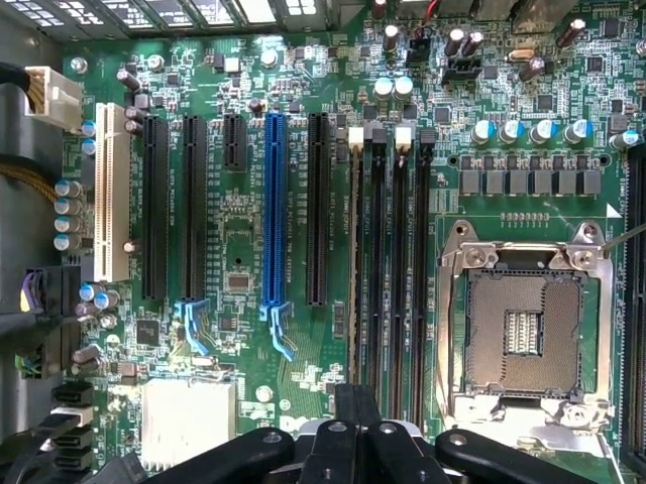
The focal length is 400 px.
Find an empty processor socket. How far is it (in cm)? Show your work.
Position in the image: (524, 323)
Edges: (521, 393), (525, 271)
Apparent span = √((525 − 521)² + (393 − 271)²) = 122 px
Physical span ≈ 5.7 cm
Depth = focal length × physical span / apparent span = 400 × 5.7 / 122 = 18.7 cm
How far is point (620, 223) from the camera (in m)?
0.179
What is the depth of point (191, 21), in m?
0.188
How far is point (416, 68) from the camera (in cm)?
18.7
